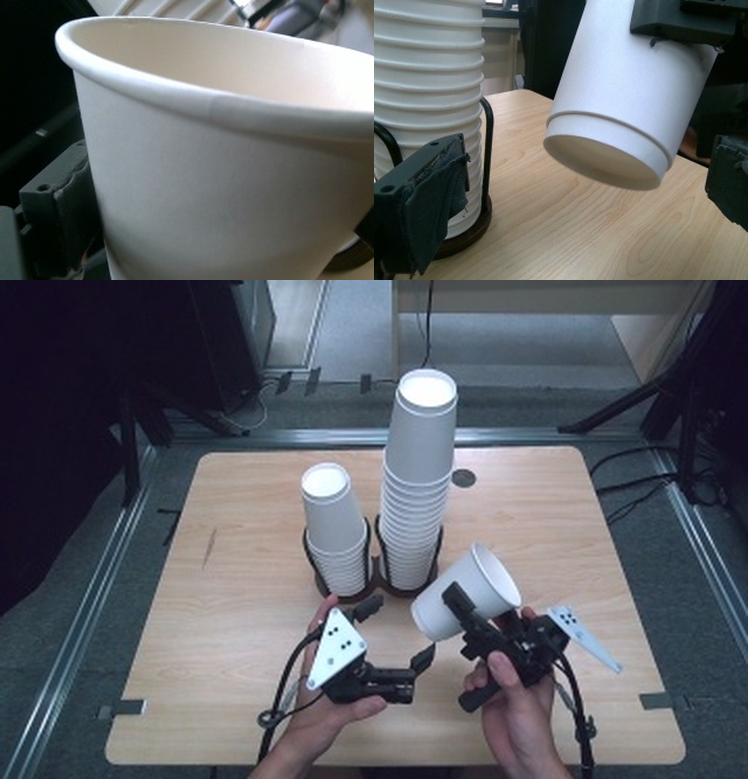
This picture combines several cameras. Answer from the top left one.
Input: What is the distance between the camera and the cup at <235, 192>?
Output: 4.8 cm
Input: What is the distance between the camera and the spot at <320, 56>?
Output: 9.8 cm
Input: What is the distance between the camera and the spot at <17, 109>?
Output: 112.4 cm
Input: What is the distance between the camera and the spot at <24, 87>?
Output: 116.4 cm
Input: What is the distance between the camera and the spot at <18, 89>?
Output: 114.7 cm
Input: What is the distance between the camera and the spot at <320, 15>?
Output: 297.3 cm
